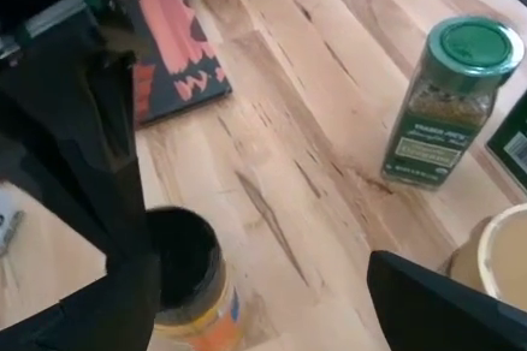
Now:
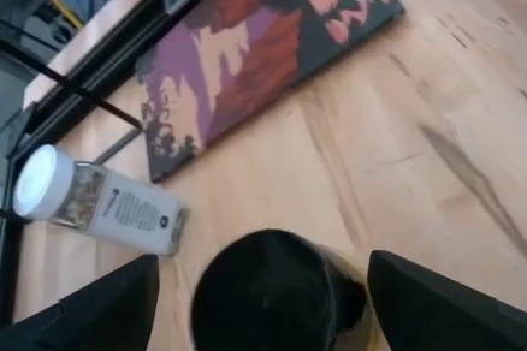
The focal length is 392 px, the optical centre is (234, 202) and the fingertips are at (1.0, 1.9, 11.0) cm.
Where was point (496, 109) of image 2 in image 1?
[280, 169]
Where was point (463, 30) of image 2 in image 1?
[266, 115]
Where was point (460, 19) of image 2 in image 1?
[264, 107]
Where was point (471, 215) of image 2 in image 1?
[263, 235]
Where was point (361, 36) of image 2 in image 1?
[200, 99]
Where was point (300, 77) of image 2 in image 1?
[149, 117]
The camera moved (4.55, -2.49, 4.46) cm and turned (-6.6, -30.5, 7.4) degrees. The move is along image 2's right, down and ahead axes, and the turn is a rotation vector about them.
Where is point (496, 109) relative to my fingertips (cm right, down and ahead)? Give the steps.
Match in image 1: (280, 169)
Lens distortion: small, but there's too little parallax to triangulate reliably
Estimated depth ≈ 18.7 cm
Right of the camera ≈ 12.7 cm
Down from the camera ≈ -4.5 cm
Offset = (right, down, depth) - fingertips = (12.7, -4.5, 18.7) - (1.0, 1.9, 11.0) = (11.7, -6.4, 7.7) cm
Between the fingers? no
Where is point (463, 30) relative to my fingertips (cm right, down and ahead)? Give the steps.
Match in image 1: (266, 115)
Lens distortion: small, but there's too little parallax to triangulate reliably
Estimated depth ≈ 21.0 cm
Right of the camera ≈ 12.5 cm
Down from the camera ≈ -9.3 cm
Offset = (right, down, depth) - fingertips = (12.5, -9.3, 21.0) - (1.0, 1.9, 11.0) = (11.5, -11.2, 10.0) cm
Between the fingers? no
